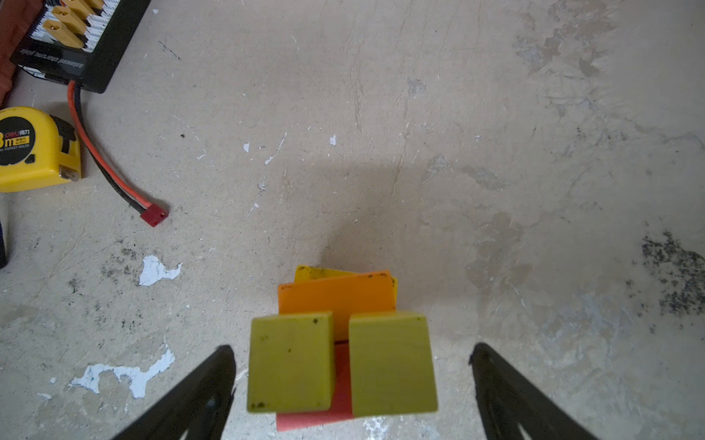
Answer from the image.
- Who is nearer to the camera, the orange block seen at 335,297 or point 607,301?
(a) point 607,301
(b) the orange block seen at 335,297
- b
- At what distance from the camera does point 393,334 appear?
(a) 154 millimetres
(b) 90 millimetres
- b
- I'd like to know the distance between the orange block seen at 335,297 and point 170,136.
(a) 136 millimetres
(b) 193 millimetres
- b
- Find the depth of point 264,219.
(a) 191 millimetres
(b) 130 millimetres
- a
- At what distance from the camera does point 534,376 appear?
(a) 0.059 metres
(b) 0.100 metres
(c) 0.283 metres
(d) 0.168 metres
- d
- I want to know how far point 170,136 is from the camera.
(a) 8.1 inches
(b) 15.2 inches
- a
